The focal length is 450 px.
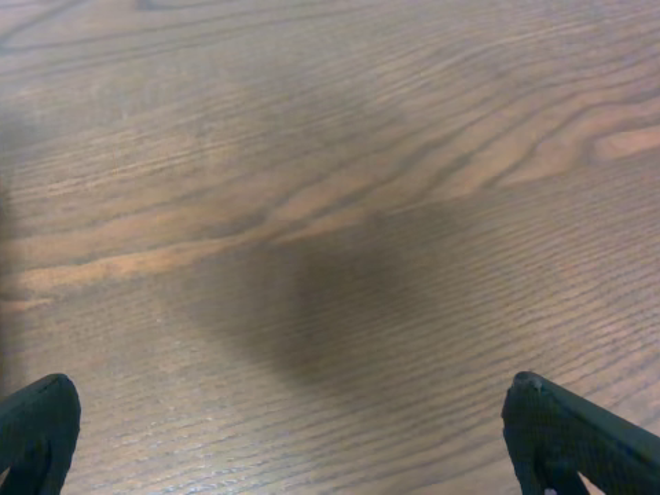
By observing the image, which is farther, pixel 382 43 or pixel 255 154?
pixel 382 43

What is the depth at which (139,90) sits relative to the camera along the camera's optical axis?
0.331m

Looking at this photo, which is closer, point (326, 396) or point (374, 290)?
point (326, 396)

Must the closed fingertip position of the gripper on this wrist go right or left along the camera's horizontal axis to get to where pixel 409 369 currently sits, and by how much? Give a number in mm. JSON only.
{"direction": "right", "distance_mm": 53}

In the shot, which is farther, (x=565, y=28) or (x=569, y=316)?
(x=565, y=28)

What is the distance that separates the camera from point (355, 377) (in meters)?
0.248

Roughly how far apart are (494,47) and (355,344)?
0.260m

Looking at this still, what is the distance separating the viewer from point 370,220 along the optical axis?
28.9cm

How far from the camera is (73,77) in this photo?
0.334m

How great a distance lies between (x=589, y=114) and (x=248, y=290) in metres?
0.269

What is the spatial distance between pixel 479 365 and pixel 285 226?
5.45 inches

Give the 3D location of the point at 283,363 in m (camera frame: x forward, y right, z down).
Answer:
(0.248, -0.026, 0.065)

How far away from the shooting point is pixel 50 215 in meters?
0.282

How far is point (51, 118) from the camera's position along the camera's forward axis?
316 mm

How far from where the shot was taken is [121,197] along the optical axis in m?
0.290

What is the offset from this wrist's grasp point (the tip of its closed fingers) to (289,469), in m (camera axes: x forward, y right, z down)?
(0.132, -0.011, 0.079)

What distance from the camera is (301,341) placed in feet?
0.834

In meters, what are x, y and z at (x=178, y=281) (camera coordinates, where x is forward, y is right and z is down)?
(0.266, -0.093, 0.021)

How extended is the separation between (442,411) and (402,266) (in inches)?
3.33

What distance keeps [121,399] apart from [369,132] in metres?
0.233

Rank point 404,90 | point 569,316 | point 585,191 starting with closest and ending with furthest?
point 569,316
point 585,191
point 404,90

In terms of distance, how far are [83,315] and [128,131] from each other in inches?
5.50

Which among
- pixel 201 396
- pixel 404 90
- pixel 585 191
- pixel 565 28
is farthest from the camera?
pixel 565 28

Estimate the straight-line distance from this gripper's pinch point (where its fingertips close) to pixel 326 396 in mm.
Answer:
155

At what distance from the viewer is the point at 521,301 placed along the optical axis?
270 millimetres

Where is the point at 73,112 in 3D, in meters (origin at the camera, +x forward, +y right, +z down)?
(0.319, -0.195, -0.103)

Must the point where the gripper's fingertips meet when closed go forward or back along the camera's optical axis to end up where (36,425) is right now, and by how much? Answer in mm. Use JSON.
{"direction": "back", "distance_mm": 17}
